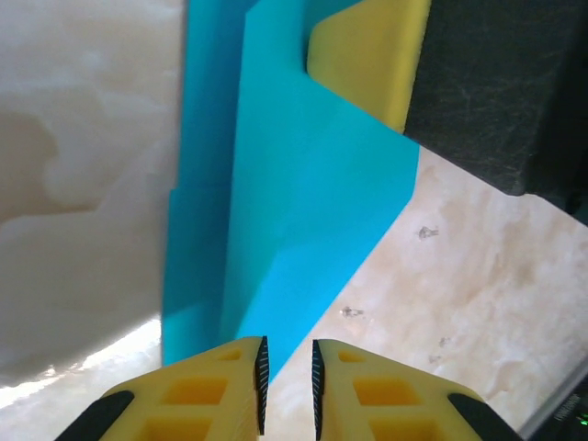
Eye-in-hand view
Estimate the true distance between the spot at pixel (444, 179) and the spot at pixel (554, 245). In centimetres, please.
Straight line: 15.0 centimetres.

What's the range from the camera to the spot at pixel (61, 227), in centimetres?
Estimated at 8.7 centimetres.

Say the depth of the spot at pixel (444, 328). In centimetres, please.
19.6 centimetres from the camera.

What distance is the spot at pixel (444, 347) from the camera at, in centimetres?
Estimated at 20.1 centimetres.

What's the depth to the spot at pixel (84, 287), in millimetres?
About 93 millimetres from the camera.

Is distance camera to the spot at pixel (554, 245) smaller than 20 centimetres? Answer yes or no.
No

